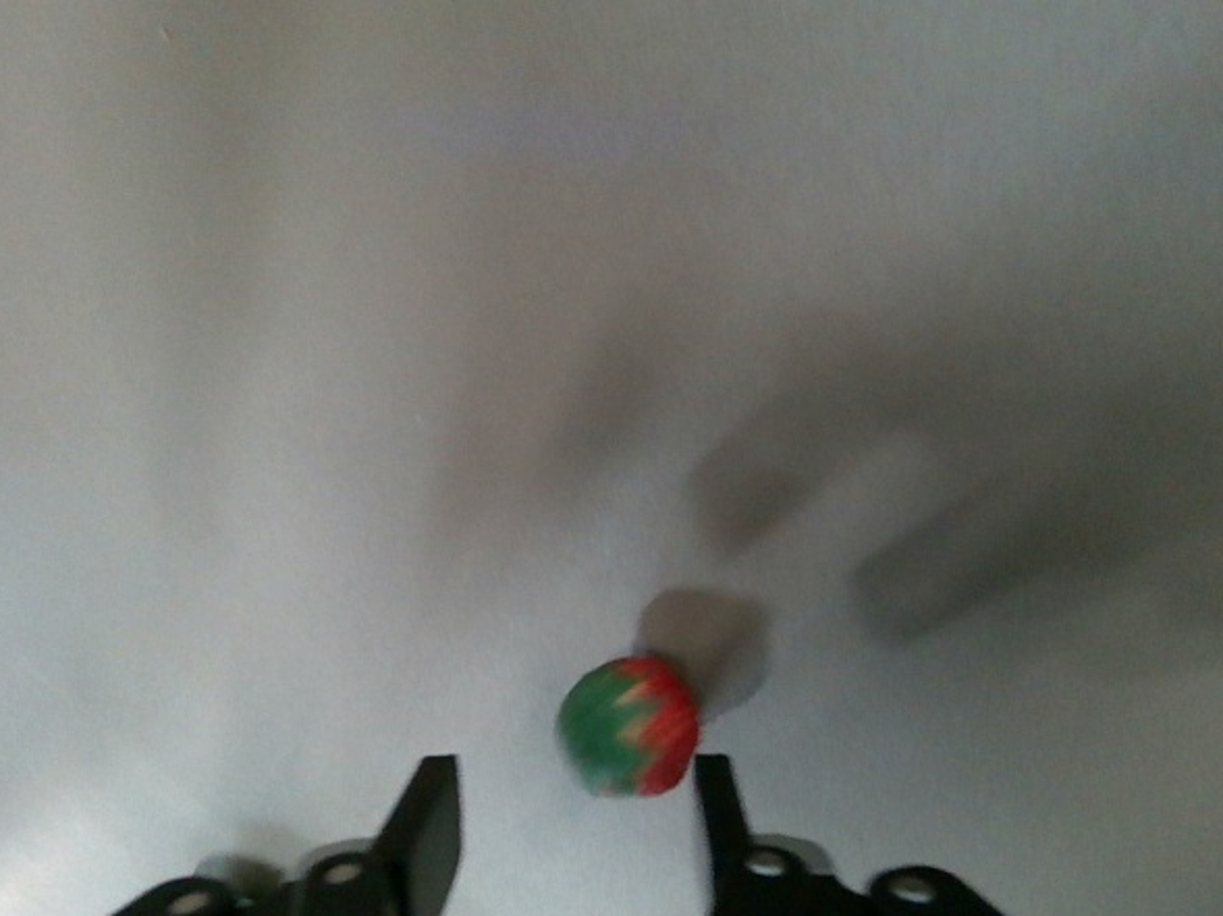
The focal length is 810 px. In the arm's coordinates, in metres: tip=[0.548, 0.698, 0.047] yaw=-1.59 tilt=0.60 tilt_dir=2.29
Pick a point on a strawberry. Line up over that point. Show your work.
Strawberry: at (628, 728)
Going straight down, the gripper lands at: (612, 739)
Error right in the picture ≈ 0.003 m
Error up in the picture ≈ 0.002 m
Picture right, in the arm's axes = (cos(yaw), sin(yaw)) = (cos(-1.59), sin(-1.59)) = (-0.019, -1.000)
Picture up, in the arm's axes = (-sin(yaw), cos(yaw)) = (1.000, -0.019)
Move = error right × picture right + error up × picture up = 0.003 × (-0.019, -1.000) + 0.002 × (1.000, -0.019) = (0.002, -0.003) m
Target = tip + move = (0.548, 0.698) + (0.002, -0.003) = (0.550, 0.695) m
Length of the move = √(0.002² + (-0.003)²) = 0.004 m
Lined up to begin with (within 0.02 m)? 0.004 < 0.02, so yes
